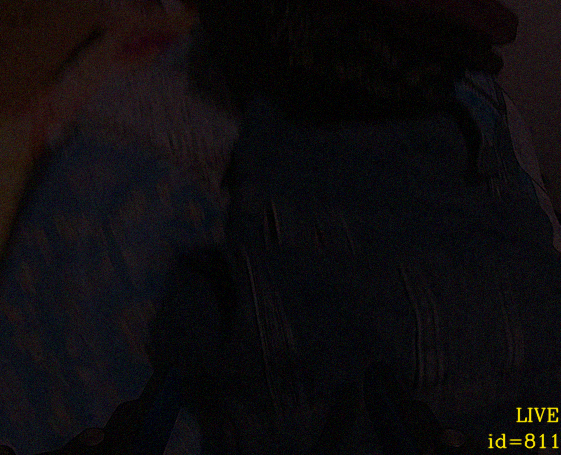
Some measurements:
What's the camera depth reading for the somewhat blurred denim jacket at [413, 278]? 14.3cm
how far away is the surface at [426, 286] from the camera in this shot 14.1cm
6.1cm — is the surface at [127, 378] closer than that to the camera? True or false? false
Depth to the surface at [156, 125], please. 21.9cm
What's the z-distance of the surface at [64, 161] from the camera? 17.6cm
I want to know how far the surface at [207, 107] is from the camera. 27.2cm
